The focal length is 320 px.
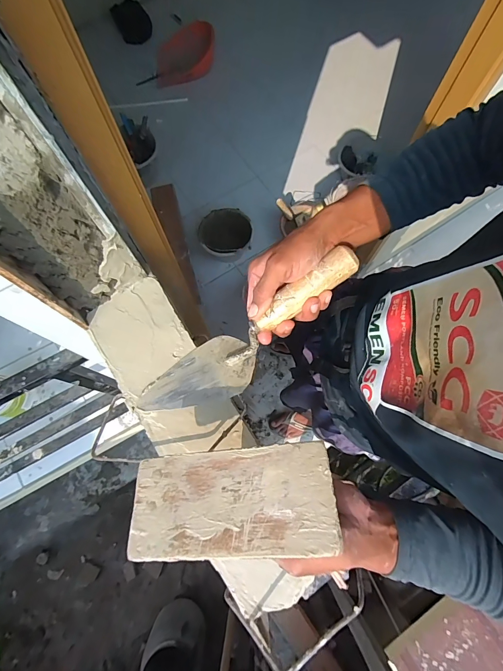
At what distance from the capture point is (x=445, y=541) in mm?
308

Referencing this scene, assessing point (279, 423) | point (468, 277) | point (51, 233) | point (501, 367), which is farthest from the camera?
point (279, 423)

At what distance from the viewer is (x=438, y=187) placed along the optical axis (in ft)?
1.196

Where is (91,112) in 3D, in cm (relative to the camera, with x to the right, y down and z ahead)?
(-15.8, -22.0, 32.0)

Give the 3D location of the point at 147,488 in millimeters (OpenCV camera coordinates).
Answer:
(-95, 140, 296)

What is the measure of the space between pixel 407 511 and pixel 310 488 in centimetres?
12.9

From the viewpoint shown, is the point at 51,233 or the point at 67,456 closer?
the point at 51,233

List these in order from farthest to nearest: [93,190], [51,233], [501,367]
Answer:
[93,190] > [51,233] > [501,367]

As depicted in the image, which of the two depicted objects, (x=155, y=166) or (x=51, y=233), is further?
(x=155, y=166)

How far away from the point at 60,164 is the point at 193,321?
0.682m

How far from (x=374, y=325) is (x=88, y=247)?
13.72 inches

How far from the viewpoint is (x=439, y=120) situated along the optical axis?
846 mm

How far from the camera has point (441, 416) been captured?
264 mm

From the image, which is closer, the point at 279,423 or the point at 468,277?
the point at 468,277

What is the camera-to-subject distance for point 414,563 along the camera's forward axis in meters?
0.290

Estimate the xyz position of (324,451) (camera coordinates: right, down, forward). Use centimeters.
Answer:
(6.4, 10.1, 28.1)

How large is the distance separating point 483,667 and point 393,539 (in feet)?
4.069

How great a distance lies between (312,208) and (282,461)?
4.772 feet

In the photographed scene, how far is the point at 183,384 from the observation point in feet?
1.357

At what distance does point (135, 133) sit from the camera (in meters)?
1.619

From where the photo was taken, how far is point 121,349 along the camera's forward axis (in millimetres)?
441

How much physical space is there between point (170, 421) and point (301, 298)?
0.746 feet

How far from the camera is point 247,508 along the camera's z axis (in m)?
0.270
